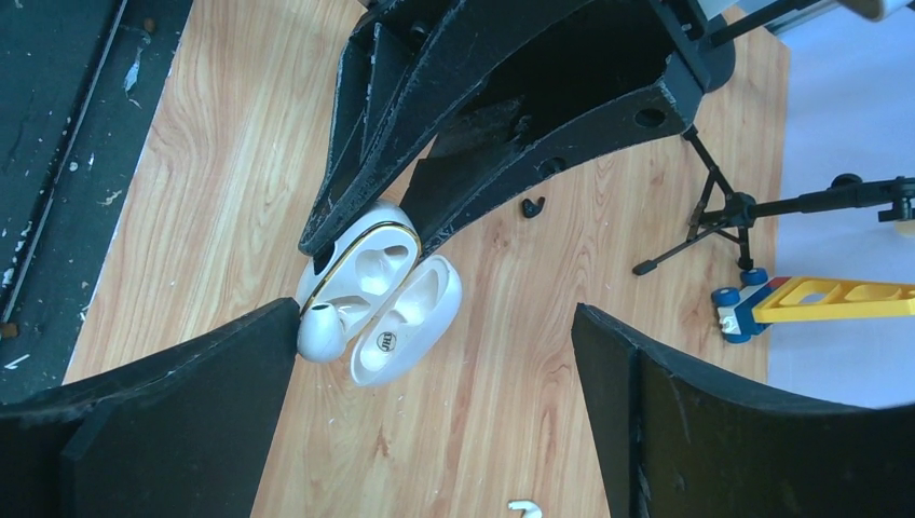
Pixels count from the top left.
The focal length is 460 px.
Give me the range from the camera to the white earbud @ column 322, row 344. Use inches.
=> roughly 5.7 in
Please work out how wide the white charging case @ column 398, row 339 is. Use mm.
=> roughly 20 mm
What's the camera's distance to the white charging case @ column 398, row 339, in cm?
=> roughly 15.2 cm
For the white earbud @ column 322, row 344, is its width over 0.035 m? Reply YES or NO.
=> NO
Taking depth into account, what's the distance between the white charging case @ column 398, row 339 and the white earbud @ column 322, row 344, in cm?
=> roughly 2.4 cm
